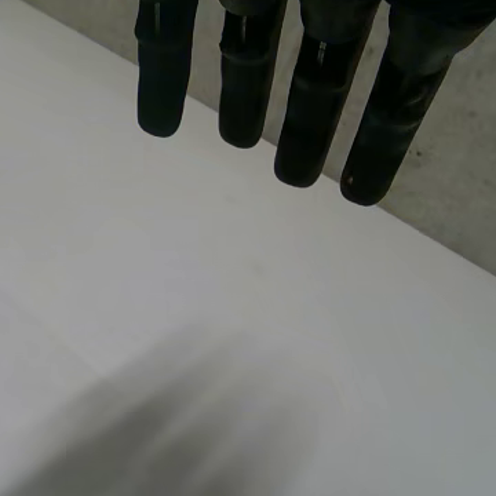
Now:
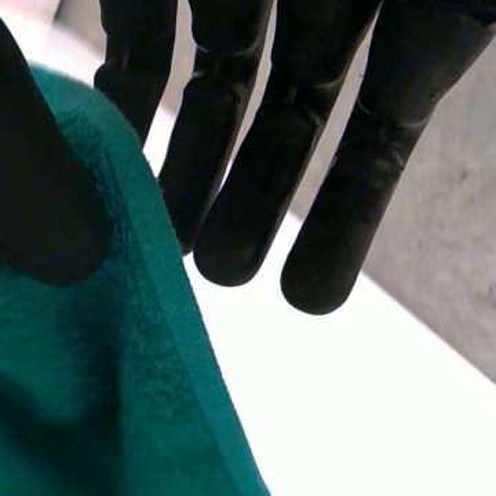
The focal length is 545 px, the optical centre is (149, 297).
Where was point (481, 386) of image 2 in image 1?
[412, 238]
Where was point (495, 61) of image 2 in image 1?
out of view
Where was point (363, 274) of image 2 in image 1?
hidden
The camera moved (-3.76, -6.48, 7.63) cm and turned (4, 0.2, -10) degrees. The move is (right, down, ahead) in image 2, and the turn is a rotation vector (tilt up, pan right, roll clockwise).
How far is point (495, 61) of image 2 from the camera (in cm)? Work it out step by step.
Same point in image 1: out of view, so can't triangulate
Depth ≈ 55.4 cm
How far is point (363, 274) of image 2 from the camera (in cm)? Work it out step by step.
Same point in image 1: hidden, so can't triangulate
Depth ≈ 66.2 cm
